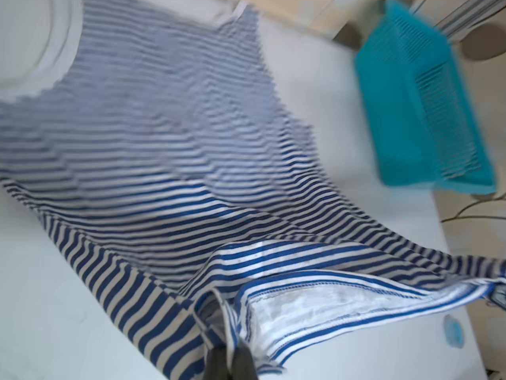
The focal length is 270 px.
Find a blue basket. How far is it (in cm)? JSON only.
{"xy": [425, 129], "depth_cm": 44.7}
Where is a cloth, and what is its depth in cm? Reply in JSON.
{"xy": [158, 159], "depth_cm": 31.2}
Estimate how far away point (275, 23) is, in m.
0.485
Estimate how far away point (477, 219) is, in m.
0.604
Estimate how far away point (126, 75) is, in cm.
31.8
